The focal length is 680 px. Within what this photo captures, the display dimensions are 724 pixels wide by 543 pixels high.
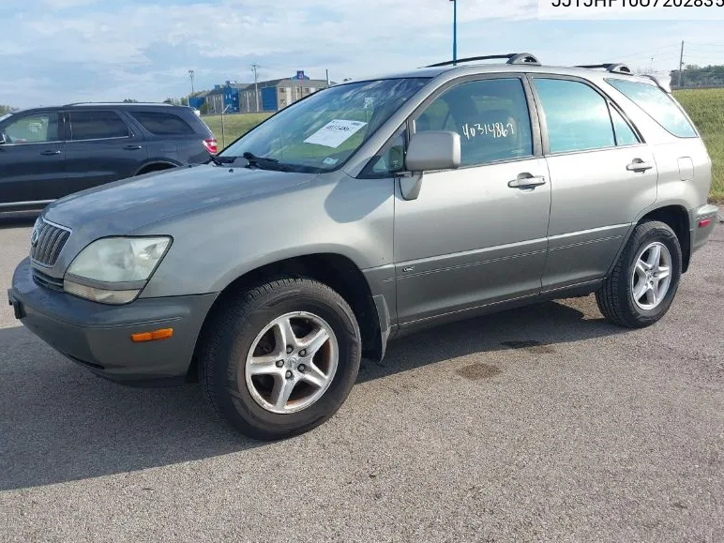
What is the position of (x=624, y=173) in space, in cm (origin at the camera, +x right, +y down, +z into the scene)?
(173, -64, 445)

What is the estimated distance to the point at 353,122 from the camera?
3.83 m

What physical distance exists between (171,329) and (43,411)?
121cm

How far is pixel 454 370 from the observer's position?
13.4ft

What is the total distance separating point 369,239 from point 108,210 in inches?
50.2

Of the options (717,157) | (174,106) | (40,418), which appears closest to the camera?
(40,418)

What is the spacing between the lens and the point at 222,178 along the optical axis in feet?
11.8

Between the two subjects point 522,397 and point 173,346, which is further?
point 522,397

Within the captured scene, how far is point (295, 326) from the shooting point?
333cm

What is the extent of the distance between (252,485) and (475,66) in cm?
273

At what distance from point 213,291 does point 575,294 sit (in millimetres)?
2573

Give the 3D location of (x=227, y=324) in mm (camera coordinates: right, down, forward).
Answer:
(-609, 237, 3057)

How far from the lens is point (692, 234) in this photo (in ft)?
16.4

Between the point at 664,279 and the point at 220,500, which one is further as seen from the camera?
the point at 664,279

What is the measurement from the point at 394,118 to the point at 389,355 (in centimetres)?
156

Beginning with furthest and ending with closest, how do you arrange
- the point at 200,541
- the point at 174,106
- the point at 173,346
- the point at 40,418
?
the point at 174,106 > the point at 40,418 > the point at 173,346 > the point at 200,541

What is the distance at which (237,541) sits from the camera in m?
2.51

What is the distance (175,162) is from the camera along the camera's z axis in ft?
32.3

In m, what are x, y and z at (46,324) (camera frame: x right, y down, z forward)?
(-1.46, 0.25, 3.13)

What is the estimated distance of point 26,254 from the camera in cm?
772

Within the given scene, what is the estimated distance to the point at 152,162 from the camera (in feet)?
32.2

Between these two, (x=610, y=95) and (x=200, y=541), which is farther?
(x=610, y=95)

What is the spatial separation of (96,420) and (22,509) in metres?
0.81
